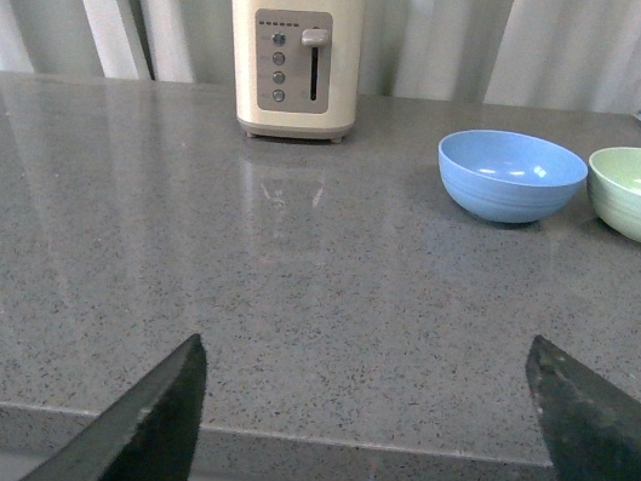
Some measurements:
* **camera range to point 61,469 (inches):** 2.5
* **point 356,130 z-depth (inches):** 26.4
* **point 215,434 range from camera (inches):** 10.0
* **point 199,439 observed depth (inches):** 10.1
* **depth to point 251,366 (inches):** 11.5
* **point 418,172 z distance from camera (inches):** 21.6
* **point 257,113 depth (inches):** 23.1
* **Distance (point 215,434, point 418,172) (inches):** 15.1
